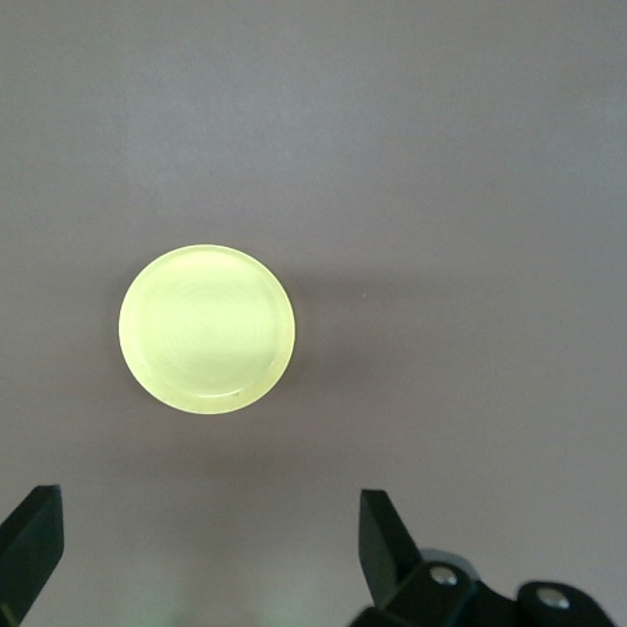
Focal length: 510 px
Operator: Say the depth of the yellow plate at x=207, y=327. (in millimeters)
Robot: Roughly 540 mm from the viewpoint.
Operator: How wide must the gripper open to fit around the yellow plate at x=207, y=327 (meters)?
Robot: I'd put it at 0.182 m.
